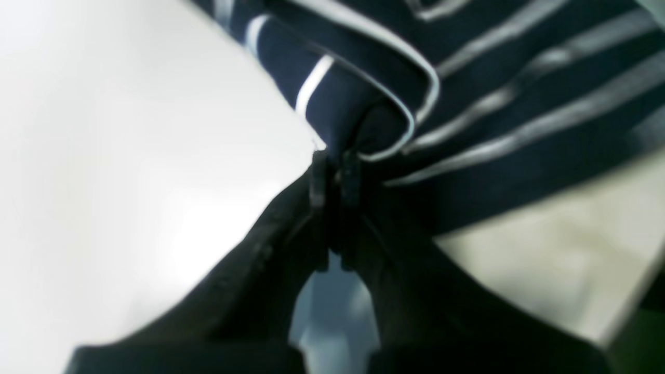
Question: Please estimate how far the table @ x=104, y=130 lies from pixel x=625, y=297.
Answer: roughly 0.25m

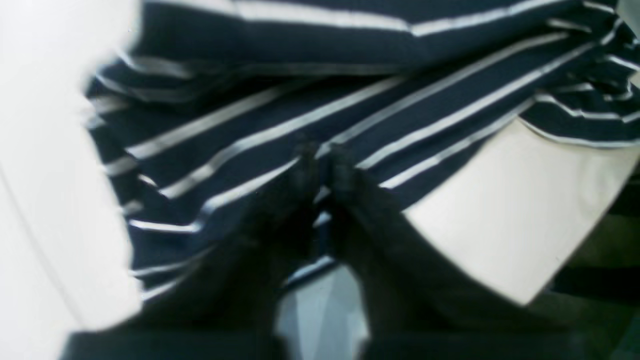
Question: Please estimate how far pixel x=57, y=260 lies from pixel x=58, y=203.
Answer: roughly 0.04m

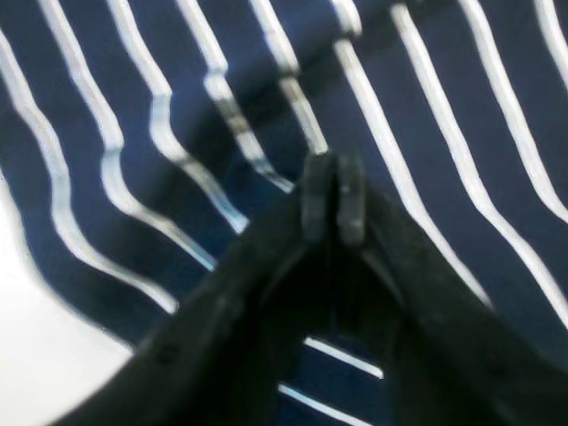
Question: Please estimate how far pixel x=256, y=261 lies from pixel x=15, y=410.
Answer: roughly 0.22m

